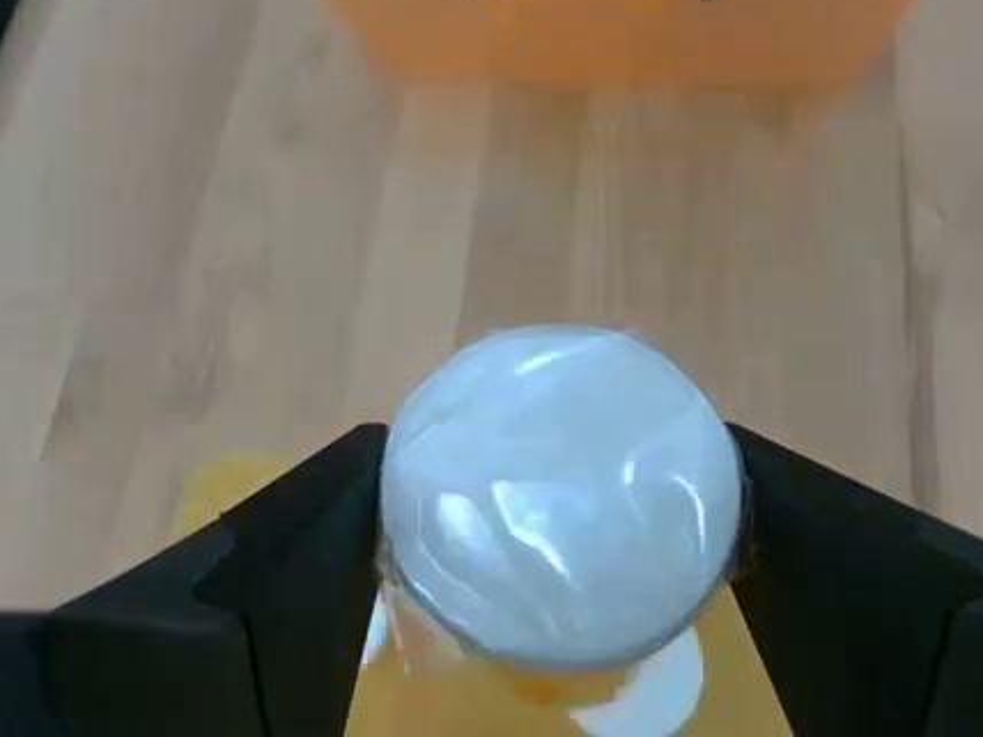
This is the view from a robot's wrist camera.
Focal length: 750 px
(1) is the white cap at (561, 476) over 3.4 inches wide
Write 1 for yes and 0 for no.
Solution: 0
(2) How far from the camera would you say the orange bin is in inches?
Solution: 12.5
(3) Please report the distance between the lens and the white cap at (561, 476). Use inches.
Solution: 3.5
(4) How far does the orange bin at (573, 24) sit from the white cap at (561, 476) in inches?
Solution: 10.8
